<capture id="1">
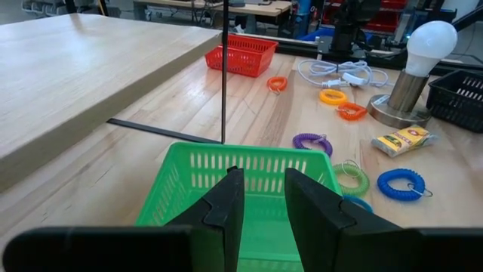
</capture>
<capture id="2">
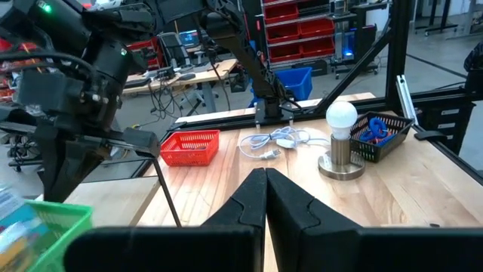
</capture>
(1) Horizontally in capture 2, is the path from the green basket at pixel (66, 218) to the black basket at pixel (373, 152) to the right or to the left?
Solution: right
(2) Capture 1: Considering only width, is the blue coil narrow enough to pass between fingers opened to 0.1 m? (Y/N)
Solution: Y.
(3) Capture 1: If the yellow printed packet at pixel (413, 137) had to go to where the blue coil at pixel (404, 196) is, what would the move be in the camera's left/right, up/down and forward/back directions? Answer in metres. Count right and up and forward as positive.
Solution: -0.062, -0.066, -0.075
